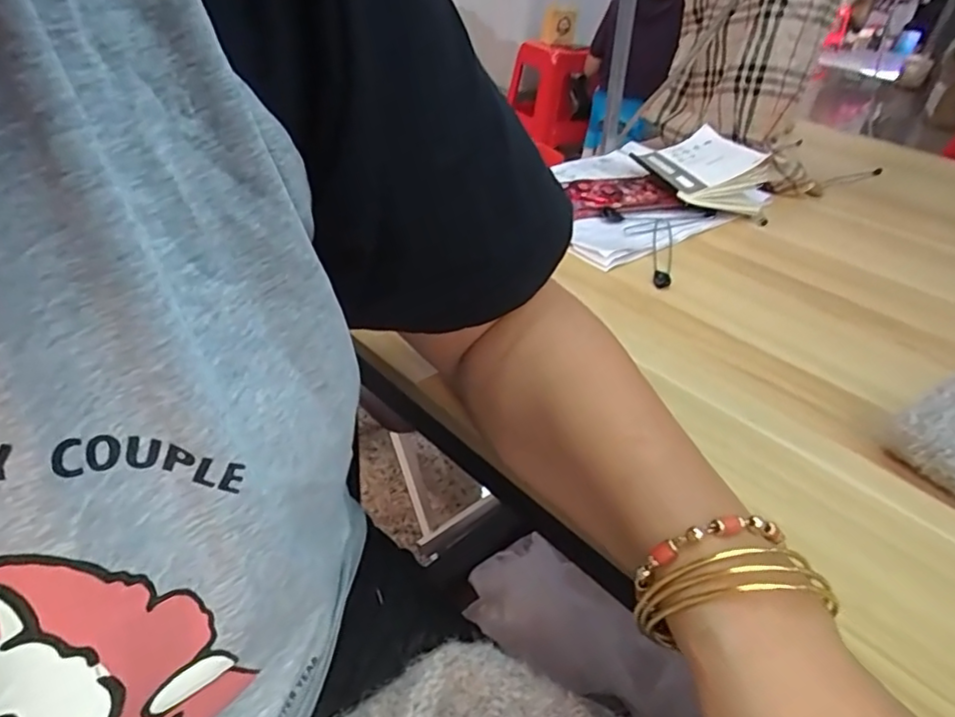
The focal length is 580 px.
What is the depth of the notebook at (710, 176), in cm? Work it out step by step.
Edge pixels: (631, 152), (761, 214)
Physical size ≈ 16.1 cm
Size in pixels = sqrt((761 - 631)^2 + (214 - 152)^2) = 144 px
Distance from the camera = focal length * physical size / size in pixels = 580 * 16.1 / 144 = 64.8 cm
